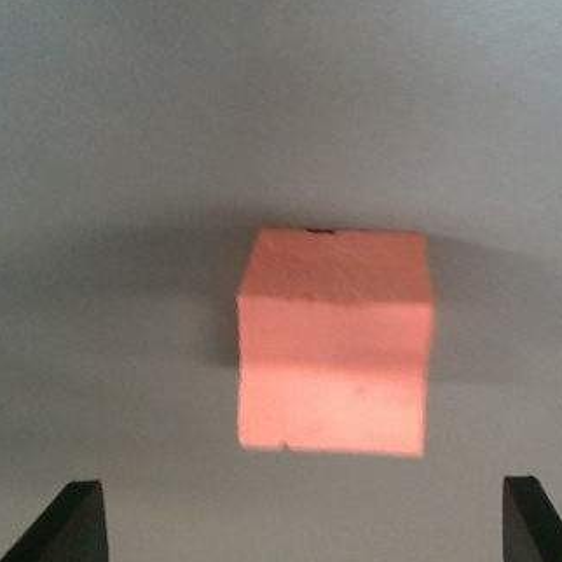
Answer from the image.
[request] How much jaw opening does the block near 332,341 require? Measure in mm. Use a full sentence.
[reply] For the block near 332,341, the width is 64mm.
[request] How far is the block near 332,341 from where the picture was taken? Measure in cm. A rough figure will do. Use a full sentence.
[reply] In this image, the depth of the block near 332,341 is roughly 23cm.
